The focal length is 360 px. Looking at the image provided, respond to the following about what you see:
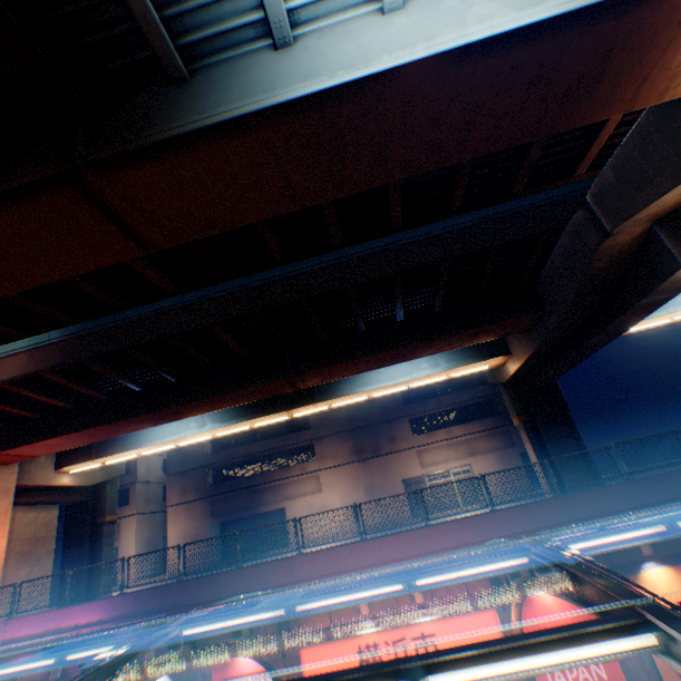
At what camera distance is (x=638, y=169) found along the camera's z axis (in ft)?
28.9

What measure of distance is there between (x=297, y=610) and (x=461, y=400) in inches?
1206

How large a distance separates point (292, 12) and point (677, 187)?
8.86m

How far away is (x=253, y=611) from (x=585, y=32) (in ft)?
37.4

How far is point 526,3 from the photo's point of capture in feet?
16.5

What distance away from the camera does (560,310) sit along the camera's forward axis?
45.5 ft

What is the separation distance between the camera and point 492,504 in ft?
44.4

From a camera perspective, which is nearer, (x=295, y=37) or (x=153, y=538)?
(x=295, y=37)

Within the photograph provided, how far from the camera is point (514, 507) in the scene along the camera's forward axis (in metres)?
13.0

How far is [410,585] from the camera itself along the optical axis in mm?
6929

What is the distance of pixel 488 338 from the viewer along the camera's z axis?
1655cm

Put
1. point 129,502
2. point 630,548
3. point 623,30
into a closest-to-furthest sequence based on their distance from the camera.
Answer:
point 623,30, point 630,548, point 129,502

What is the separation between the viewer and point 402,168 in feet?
21.9

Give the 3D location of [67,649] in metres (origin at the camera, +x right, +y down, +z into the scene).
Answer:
(-5.70, 6.44, 7.47)

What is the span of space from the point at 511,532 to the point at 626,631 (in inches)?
417

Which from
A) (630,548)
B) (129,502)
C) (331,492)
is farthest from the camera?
(129,502)

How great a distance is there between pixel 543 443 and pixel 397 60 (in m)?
23.1

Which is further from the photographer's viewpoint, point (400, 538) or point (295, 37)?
point (400, 538)

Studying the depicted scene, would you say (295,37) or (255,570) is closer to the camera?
(295,37)

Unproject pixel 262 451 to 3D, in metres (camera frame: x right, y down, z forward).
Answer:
(-7.87, 11.25, 36.03)

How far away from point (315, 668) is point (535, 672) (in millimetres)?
11832

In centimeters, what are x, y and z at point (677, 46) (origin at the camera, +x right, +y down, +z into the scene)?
(533, -466, 565)

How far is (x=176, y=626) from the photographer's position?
7.04 meters
